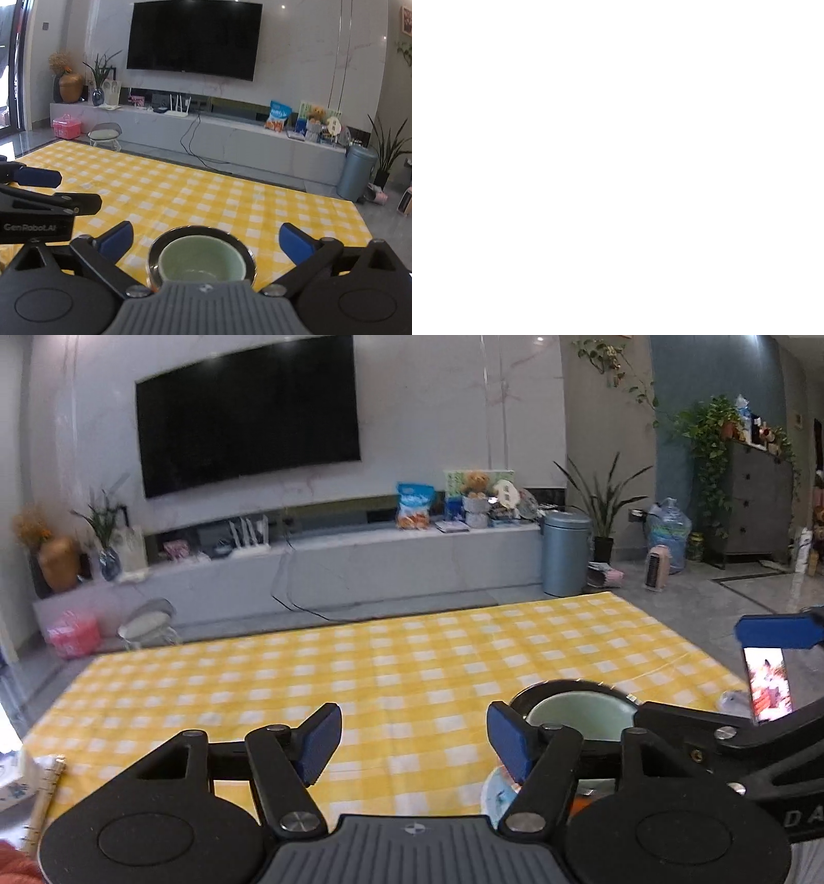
The depth of the pale green bowl located at [202, 262] is 270 millimeters.
The depth of the bin located at [356, 171] is 1467 millimeters.
The depth of the yellow checked tablecloth located at [211, 196] is 614 millimeters.
The depth of the point at [220, 274] is 260 millimeters.
The depth of the point at [168, 33] is 1821 millimeters.
